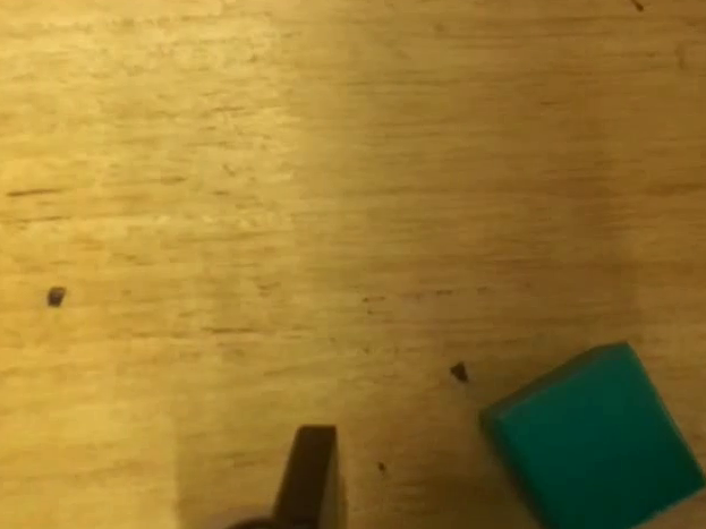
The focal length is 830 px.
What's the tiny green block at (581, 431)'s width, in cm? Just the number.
3.3
